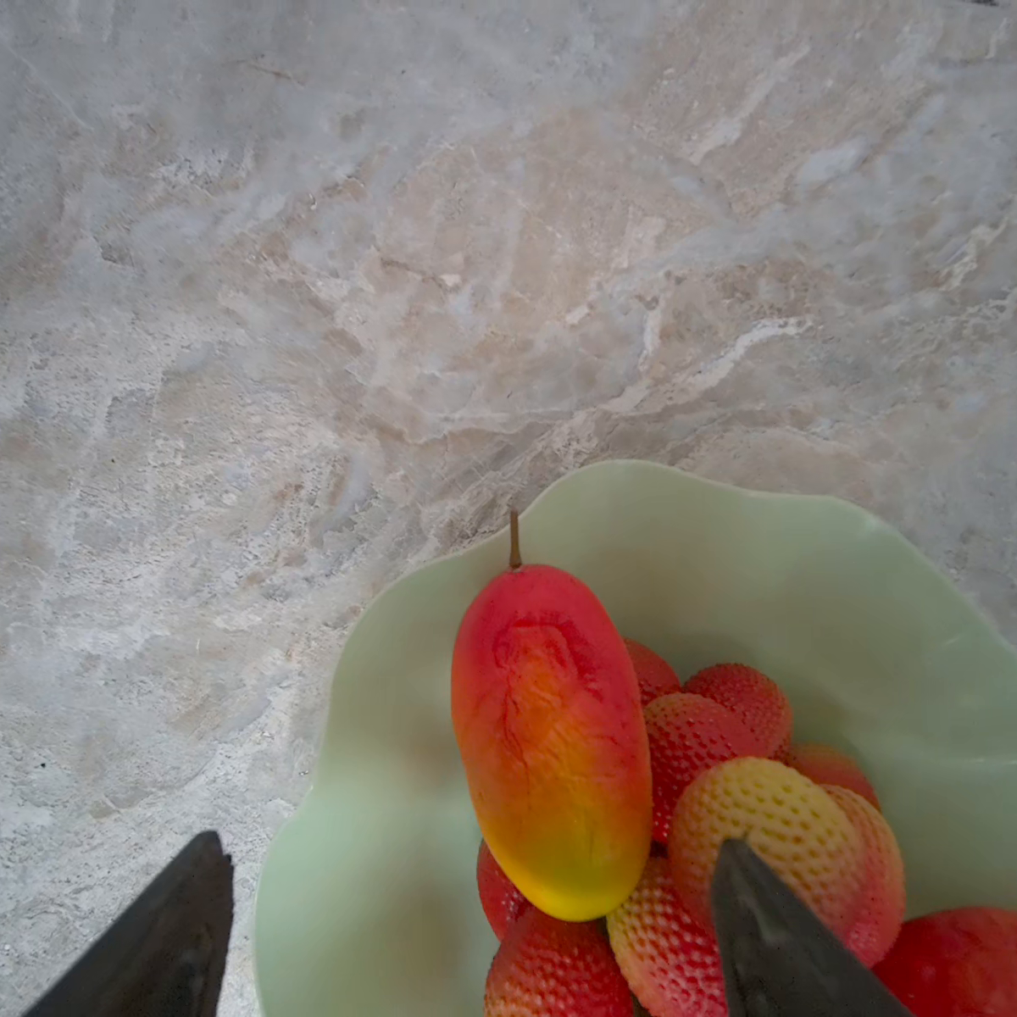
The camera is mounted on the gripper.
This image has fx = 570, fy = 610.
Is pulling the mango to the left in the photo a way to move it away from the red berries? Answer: yes
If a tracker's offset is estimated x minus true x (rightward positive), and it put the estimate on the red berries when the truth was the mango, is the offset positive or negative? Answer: positive
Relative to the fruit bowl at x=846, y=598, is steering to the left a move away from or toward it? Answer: away from
